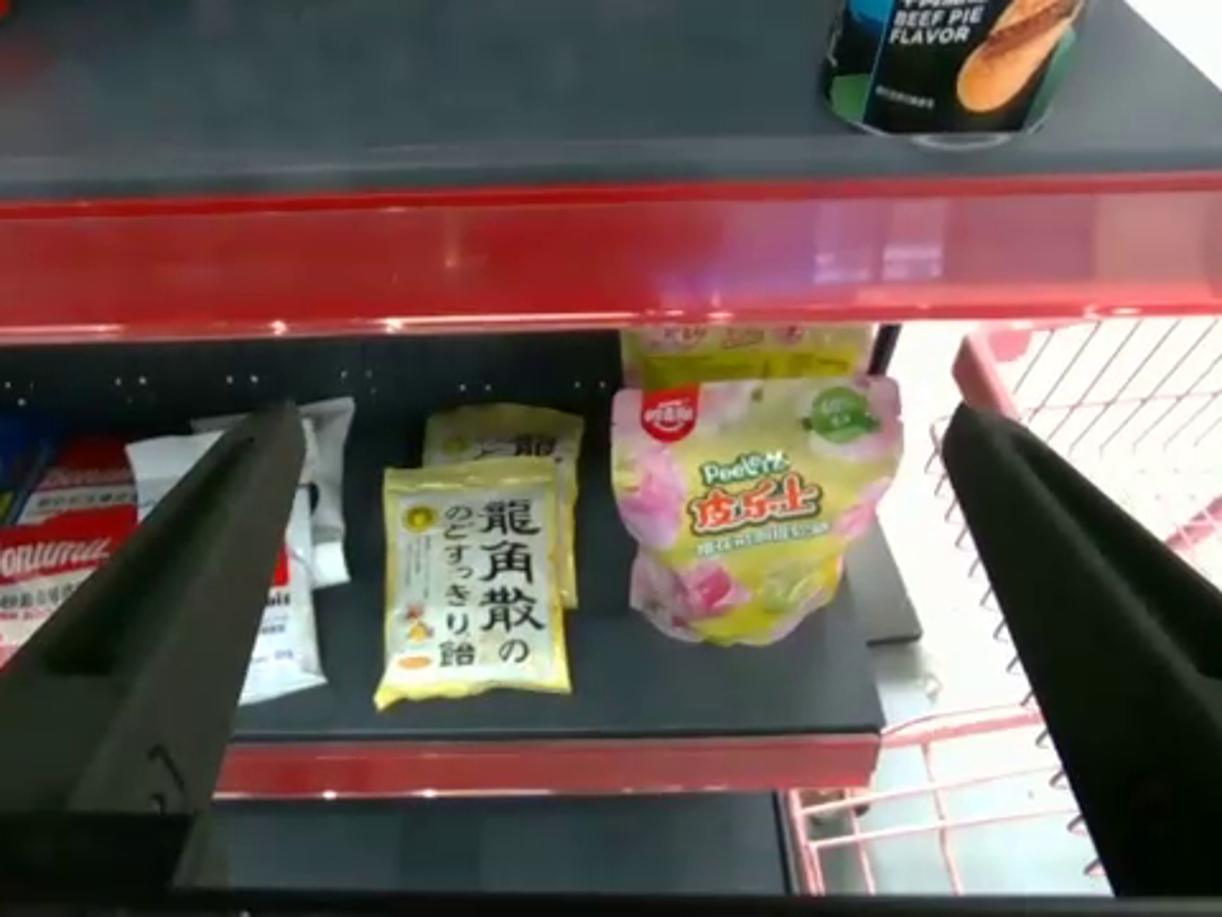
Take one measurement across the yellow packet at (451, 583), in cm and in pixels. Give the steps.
Actual size: about 11.8 cm
Edges: (389, 587), (554, 577)
Size in the image = sqrt((554 - 389)^2 + (587 - 577)^2) = 165 px
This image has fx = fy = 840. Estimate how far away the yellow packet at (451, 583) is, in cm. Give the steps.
Distance from the camera = focal length * actual size / size in the image = 840 * 11.8 / 165 = 60.1 cm
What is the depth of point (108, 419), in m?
0.738
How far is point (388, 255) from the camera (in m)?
0.234
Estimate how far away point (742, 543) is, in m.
0.522
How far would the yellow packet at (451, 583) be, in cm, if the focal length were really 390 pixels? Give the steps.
Distance from the camera = focal length * actual size / size in the image = 390 * 11.8 / 165 = 27.9 cm
